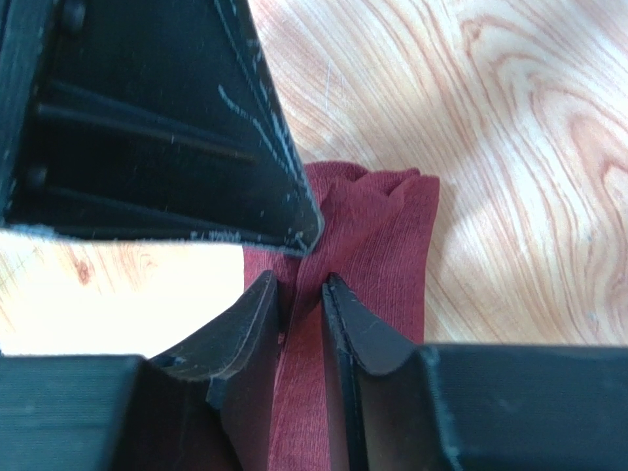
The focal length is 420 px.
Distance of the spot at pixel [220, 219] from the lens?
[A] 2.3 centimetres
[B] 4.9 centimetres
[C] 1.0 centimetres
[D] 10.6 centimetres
D

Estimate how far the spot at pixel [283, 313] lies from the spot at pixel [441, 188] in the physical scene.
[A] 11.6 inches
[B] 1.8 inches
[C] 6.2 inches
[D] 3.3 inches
D

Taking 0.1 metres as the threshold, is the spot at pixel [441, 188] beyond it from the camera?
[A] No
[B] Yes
B

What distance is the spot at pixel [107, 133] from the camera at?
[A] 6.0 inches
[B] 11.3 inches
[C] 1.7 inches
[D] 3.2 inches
D

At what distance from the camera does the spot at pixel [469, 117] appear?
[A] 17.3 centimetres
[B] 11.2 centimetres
A

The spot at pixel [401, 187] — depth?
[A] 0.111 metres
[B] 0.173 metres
B

